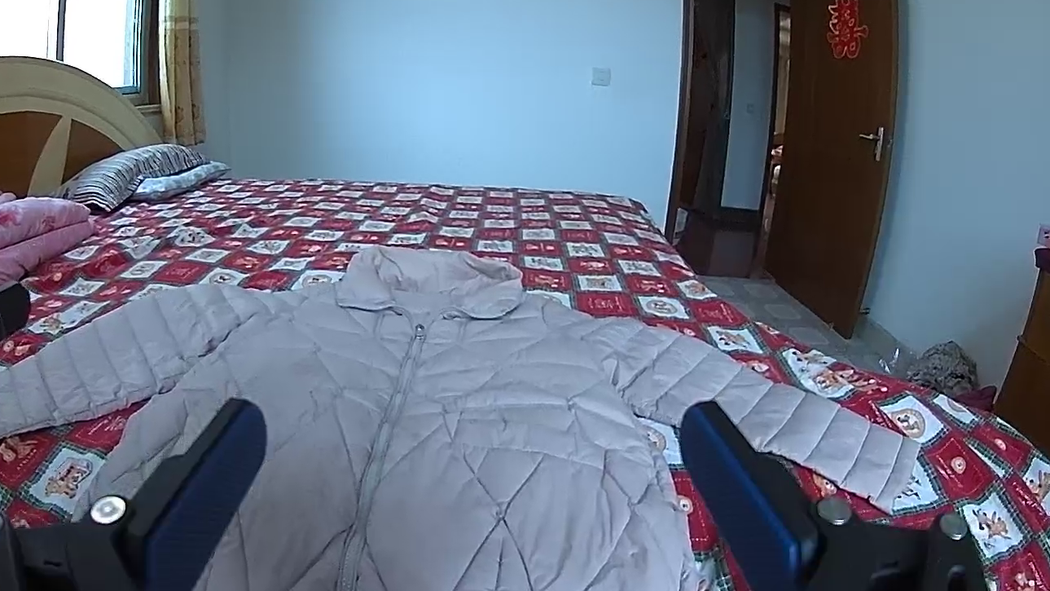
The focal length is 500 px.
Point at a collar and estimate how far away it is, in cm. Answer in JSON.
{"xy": [385, 275], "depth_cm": 73.3}
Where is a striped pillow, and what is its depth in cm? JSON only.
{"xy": [105, 184], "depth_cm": 122.7}
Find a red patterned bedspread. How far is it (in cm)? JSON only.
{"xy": [585, 250], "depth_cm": 102.6}
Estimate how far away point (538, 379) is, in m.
0.44
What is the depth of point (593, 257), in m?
0.99
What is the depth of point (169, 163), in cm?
153.0
